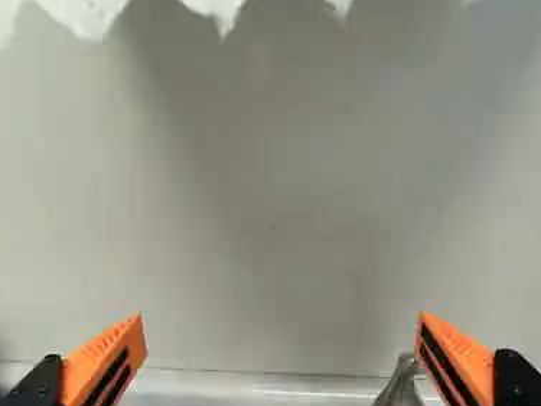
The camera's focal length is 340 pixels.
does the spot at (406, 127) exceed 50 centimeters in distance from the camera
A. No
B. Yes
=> A
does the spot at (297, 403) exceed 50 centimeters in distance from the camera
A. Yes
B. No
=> B
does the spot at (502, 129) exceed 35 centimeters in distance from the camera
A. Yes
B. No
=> B
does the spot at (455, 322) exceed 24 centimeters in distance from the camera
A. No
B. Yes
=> B
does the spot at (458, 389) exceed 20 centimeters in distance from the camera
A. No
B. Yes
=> A
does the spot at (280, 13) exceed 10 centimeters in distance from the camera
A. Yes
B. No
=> A
